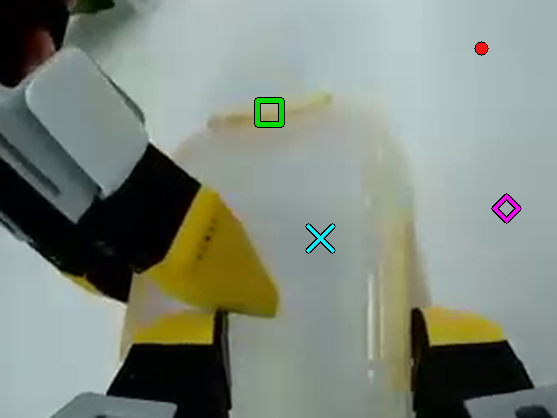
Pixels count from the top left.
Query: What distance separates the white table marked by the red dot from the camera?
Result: 0.212 m
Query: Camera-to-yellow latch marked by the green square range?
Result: 0.264 m
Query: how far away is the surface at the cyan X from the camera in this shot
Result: 0.213 m
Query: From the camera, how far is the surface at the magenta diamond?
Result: 0.171 m
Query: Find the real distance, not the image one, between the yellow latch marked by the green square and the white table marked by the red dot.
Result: 0.159 m
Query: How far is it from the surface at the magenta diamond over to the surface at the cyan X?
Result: 0.104 m
